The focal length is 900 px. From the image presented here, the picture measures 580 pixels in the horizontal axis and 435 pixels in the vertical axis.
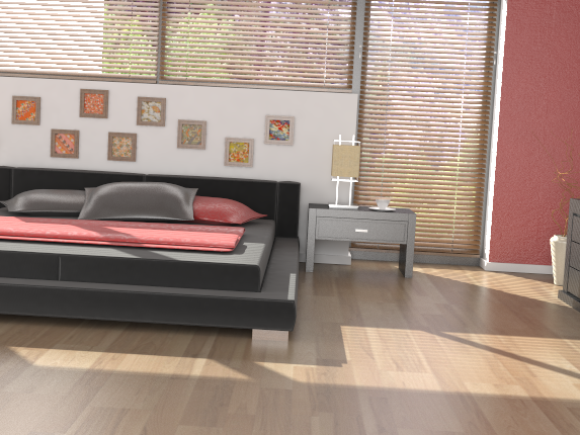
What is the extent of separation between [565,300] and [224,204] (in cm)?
213

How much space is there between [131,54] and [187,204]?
5.14ft

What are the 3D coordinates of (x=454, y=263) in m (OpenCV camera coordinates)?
(1.21, 0.34, 6.66)

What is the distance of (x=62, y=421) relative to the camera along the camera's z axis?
274 cm

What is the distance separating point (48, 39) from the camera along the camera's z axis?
6.51 metres

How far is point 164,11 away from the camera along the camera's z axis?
6.53 m

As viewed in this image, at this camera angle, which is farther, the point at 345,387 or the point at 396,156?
the point at 396,156

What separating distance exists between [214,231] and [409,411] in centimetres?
220

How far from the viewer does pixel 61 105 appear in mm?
6290

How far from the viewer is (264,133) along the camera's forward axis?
6.29 metres

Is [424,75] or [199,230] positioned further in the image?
[424,75]

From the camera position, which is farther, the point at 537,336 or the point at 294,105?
the point at 294,105

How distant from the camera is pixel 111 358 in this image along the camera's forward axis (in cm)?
349

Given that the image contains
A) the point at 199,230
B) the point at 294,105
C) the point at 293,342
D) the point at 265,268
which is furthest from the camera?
the point at 294,105

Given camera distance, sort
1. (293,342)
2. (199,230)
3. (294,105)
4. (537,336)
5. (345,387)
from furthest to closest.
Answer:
(294,105), (199,230), (537,336), (293,342), (345,387)

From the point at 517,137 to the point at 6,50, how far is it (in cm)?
376

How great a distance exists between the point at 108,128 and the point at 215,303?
9.05 feet

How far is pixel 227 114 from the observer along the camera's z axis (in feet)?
20.6

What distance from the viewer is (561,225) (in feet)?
21.0

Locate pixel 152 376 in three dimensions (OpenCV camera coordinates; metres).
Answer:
(-0.50, 0.58, 3.28)

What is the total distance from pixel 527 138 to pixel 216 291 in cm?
321

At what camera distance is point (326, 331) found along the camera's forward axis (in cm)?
420

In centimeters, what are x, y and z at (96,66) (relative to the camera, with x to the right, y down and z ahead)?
(-142, -111, 652)
